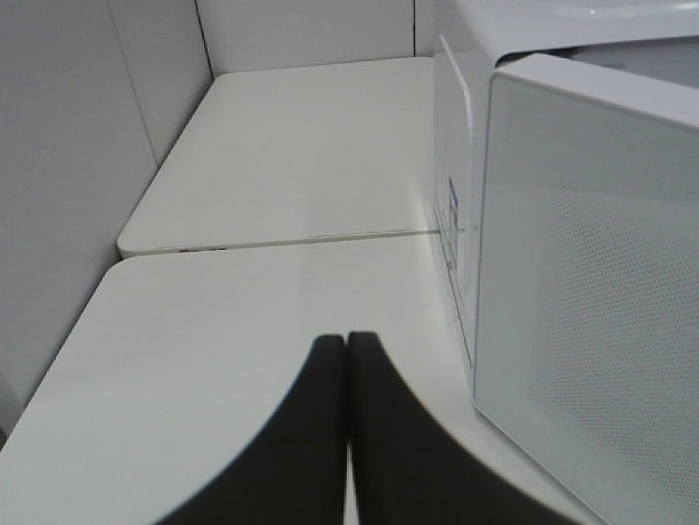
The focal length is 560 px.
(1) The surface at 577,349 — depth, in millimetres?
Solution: It's about 296 millimetres away.
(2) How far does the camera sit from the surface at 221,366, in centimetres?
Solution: 48.3 centimetres or so.
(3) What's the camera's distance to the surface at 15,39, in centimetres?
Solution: That's 48.3 centimetres.
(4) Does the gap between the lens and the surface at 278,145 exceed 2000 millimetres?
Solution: no
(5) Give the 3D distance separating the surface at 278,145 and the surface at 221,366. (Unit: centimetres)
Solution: ~44.3 centimetres
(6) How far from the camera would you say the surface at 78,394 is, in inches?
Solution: That's 18.7 inches.
